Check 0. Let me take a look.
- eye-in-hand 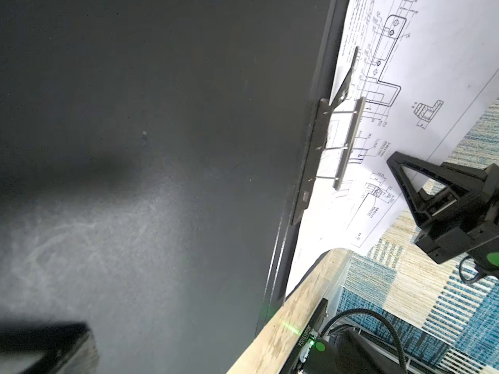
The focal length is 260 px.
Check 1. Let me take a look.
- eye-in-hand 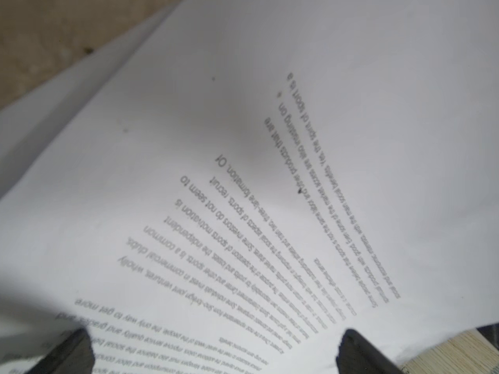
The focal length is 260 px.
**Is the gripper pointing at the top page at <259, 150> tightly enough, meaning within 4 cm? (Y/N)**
N

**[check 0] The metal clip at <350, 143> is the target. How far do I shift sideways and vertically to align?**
12.8 cm right / 1.8 cm up

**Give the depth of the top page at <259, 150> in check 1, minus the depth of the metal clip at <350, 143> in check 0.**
-17.2 cm

